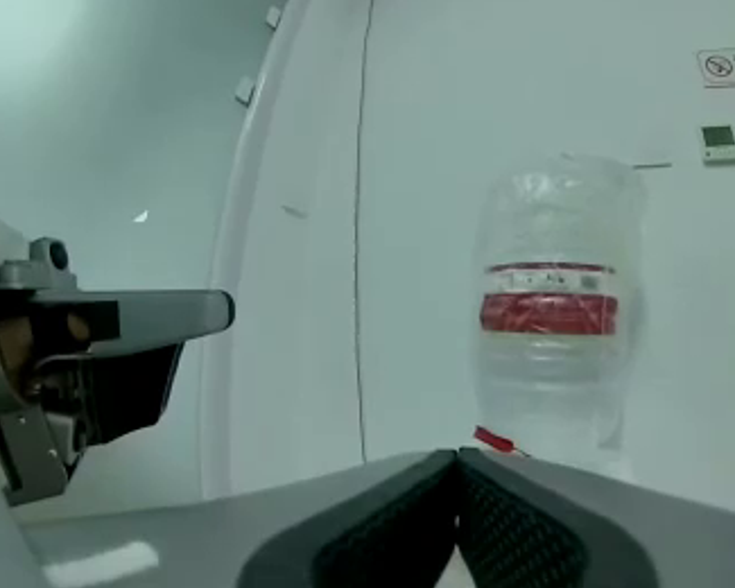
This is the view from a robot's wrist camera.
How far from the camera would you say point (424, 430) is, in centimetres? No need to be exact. approx. 77 centimetres
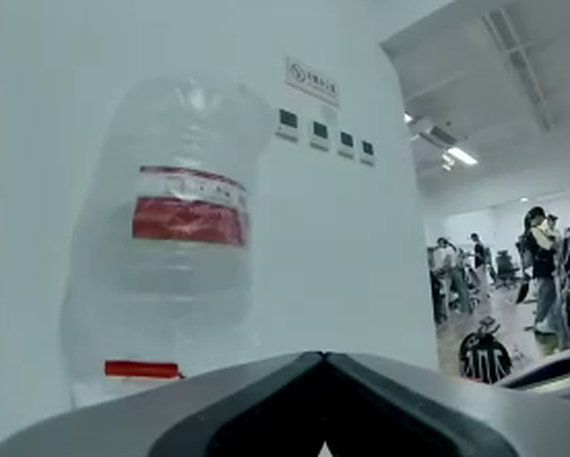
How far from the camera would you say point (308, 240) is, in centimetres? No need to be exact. approx. 91 centimetres
